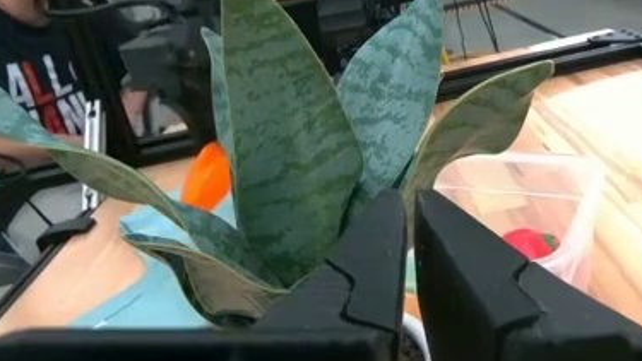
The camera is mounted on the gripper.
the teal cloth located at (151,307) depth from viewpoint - 441 mm.
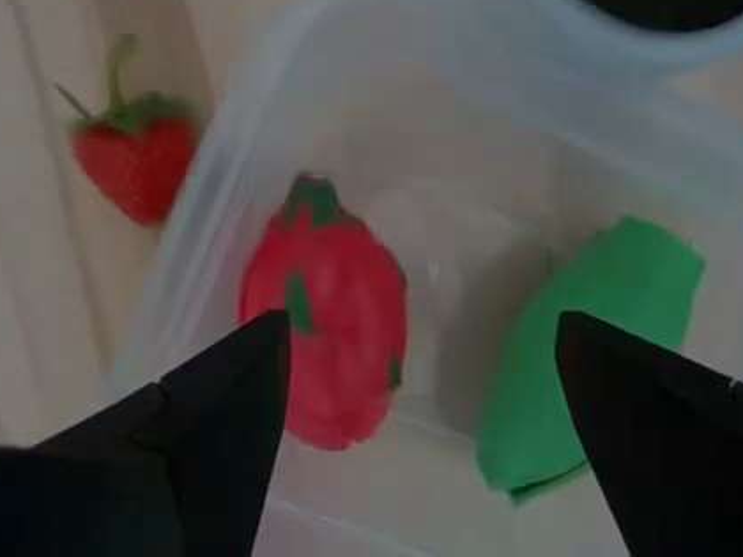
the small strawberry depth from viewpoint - 157 mm.
